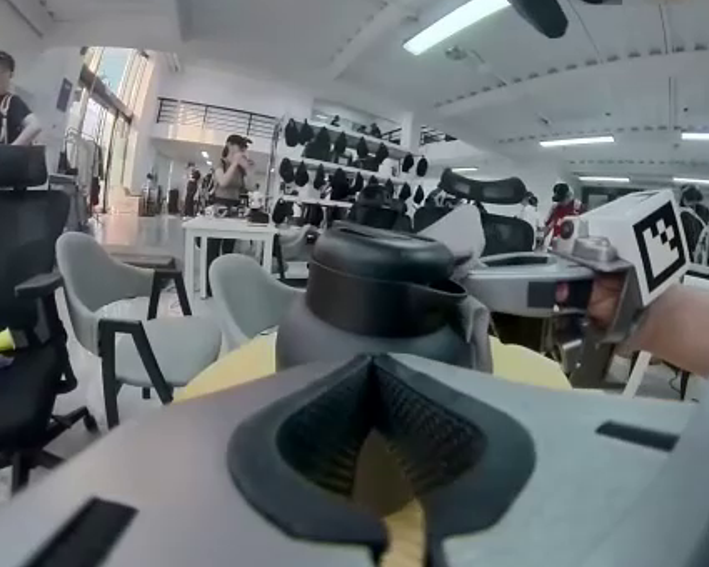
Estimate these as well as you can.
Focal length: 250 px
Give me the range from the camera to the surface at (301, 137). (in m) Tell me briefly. Depth: 2.32 m.
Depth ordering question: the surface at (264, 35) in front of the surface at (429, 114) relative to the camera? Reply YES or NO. YES
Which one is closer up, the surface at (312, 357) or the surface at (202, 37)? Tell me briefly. Should be the surface at (312, 357).
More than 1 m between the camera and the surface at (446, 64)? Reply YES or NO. YES
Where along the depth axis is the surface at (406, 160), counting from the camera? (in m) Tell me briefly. 3.04 m or so.
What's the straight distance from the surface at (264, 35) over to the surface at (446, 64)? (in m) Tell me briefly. Roughly 2.25 m.
